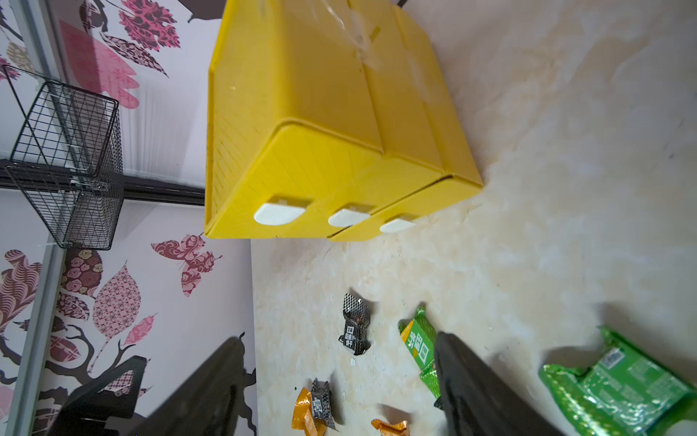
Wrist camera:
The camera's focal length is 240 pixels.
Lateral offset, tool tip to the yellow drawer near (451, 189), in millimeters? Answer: Around 104 mm to the right.
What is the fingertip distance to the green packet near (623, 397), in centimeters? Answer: 20.6 cm from the fingertips.
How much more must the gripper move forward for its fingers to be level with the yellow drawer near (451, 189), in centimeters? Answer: 15.5 cm along the approach axis.
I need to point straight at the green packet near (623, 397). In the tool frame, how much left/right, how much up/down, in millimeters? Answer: Shift 184 mm to the right and 86 mm down.
